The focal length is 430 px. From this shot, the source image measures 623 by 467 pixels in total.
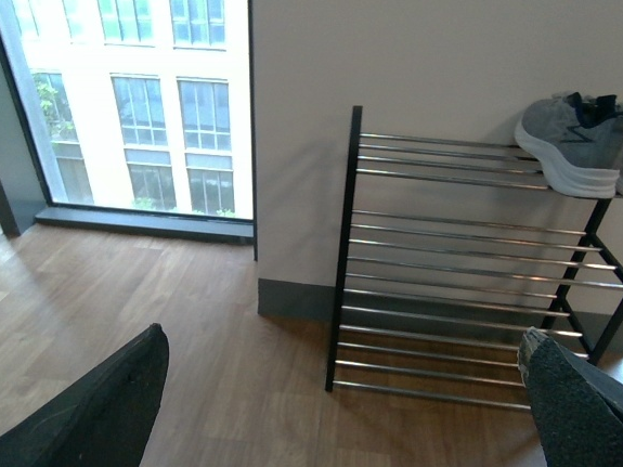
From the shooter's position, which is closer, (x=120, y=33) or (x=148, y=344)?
(x=148, y=344)

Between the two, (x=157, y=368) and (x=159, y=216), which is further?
(x=159, y=216)

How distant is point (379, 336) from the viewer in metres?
0.938

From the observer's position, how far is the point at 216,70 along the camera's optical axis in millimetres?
1310

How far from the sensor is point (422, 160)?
0.736 metres

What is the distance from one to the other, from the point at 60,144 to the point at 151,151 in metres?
0.340

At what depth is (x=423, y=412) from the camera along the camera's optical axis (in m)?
0.809

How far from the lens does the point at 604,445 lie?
7.3 centimetres

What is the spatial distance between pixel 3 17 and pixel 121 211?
0.657m

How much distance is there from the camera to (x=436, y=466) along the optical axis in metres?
0.725

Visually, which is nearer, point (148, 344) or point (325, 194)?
point (148, 344)

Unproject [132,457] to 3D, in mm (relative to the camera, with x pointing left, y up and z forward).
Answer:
(35, -44, 82)

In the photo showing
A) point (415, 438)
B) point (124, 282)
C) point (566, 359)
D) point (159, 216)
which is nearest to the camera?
point (566, 359)

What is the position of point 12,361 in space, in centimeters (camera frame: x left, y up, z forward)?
(67.3, -28.8, 93.9)

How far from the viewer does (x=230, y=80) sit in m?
1.319

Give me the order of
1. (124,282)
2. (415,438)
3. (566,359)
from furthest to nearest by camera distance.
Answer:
(124,282) > (415,438) > (566,359)

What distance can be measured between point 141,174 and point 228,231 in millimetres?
391

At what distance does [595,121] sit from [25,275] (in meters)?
1.389

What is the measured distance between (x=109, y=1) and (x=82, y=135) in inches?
17.94

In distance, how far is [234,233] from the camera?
1.418 meters

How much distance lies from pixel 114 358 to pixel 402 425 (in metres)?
0.806

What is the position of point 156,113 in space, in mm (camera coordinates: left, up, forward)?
(502, 389, 1401)

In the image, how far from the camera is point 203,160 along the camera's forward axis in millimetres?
1457
